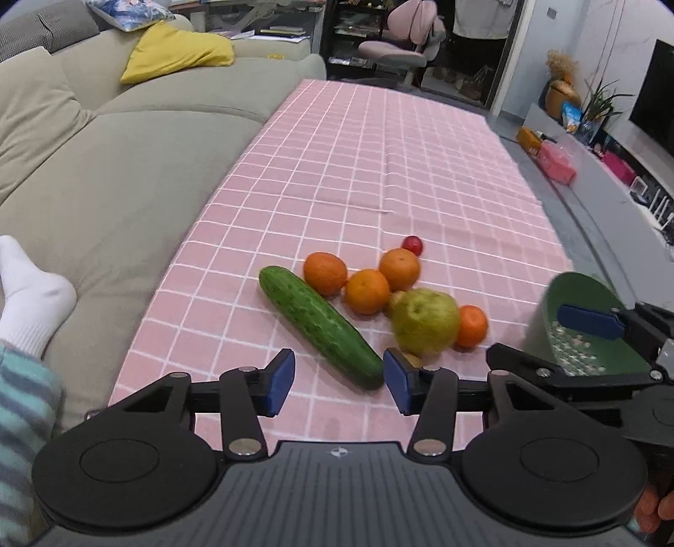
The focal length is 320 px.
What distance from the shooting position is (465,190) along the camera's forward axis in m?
0.514

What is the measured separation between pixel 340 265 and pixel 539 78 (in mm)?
3024

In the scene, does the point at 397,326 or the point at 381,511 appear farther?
the point at 397,326

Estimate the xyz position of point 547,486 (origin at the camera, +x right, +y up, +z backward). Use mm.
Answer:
(40, -39, -40)

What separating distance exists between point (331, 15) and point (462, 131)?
2.145 m

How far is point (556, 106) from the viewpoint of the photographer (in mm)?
1701

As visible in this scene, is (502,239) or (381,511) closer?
(381,511)

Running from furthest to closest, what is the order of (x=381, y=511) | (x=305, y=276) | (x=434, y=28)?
1. (x=434, y=28)
2. (x=305, y=276)
3. (x=381, y=511)

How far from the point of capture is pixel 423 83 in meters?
2.749

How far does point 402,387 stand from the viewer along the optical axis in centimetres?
10.8

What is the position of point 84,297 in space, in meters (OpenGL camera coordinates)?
(-0.305, -0.020, -0.286)

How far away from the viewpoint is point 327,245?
0.374 m

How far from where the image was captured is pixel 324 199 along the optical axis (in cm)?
43.3

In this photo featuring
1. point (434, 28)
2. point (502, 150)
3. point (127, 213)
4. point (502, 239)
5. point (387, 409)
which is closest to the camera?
point (387, 409)

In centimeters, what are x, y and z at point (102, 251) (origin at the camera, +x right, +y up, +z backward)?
(-30.9, 3.8, -32.5)

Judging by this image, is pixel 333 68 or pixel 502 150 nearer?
pixel 502 150

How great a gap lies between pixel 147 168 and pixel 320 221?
1.095 ft

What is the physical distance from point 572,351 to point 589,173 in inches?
73.26

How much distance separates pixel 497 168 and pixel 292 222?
0.502 m

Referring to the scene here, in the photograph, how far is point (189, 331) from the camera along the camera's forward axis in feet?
0.908

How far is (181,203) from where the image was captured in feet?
1.344

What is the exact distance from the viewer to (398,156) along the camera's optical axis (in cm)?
55.2

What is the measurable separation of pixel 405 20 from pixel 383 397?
2.384 meters
